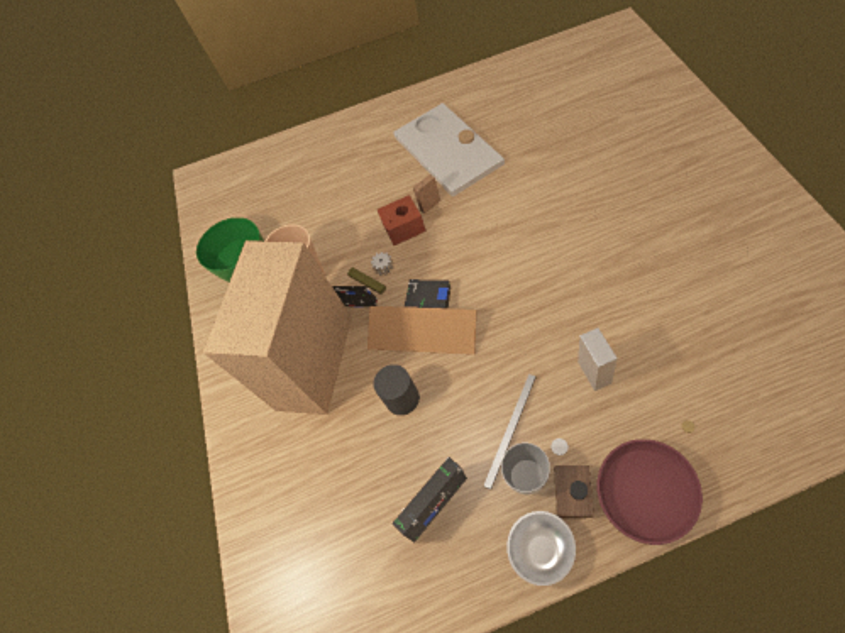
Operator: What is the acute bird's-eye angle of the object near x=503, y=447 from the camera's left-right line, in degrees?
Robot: 64
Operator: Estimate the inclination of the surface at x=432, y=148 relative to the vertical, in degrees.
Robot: 90
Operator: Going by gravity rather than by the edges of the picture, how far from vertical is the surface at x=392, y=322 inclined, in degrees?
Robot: 65
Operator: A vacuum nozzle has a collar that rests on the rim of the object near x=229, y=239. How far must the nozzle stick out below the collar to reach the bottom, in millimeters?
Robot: 51
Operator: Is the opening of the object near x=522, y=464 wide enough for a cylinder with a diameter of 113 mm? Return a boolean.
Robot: false
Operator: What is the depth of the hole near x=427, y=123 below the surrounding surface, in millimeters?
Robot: 10
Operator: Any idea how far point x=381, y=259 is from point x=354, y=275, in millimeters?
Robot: 55
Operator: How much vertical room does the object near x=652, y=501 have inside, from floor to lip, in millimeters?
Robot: 19
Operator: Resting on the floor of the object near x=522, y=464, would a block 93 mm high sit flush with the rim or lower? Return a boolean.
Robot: false
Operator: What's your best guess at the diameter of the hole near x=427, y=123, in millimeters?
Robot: 51
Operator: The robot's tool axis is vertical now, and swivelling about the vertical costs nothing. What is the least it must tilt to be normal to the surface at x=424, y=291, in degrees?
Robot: 0
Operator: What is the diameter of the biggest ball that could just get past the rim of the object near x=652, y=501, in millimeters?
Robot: 127
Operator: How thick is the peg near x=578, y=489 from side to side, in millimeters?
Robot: 24
